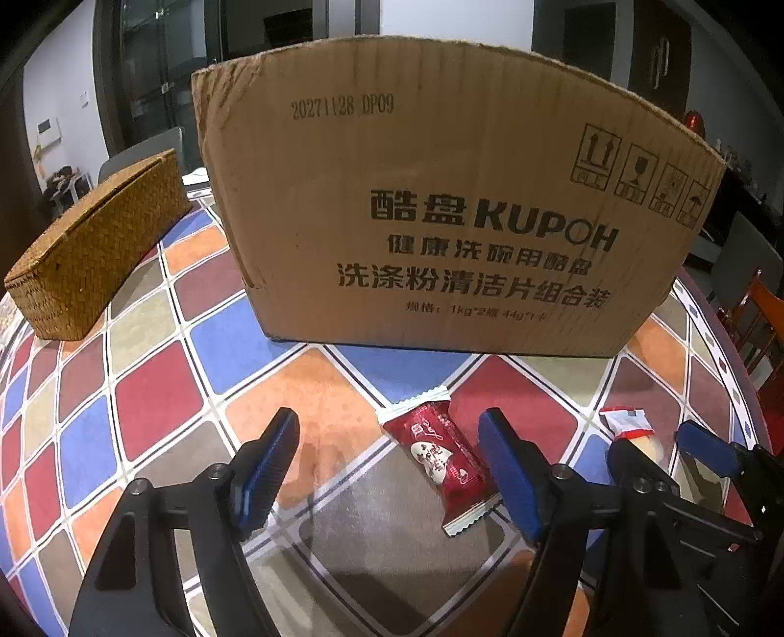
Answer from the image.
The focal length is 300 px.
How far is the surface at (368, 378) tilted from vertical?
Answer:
~90°
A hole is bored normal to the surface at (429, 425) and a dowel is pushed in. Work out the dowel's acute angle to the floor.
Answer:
~82°
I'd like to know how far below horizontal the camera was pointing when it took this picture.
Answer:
~46°
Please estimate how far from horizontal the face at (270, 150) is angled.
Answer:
~88°
